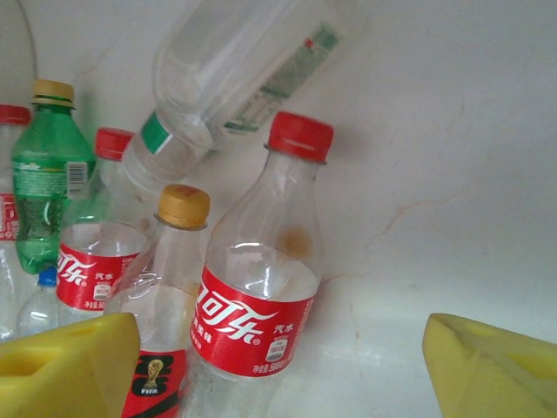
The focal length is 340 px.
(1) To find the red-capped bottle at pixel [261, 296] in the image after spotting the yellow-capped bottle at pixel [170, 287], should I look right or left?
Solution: right
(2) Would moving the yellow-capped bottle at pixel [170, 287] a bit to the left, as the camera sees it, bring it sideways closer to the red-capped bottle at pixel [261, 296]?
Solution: no
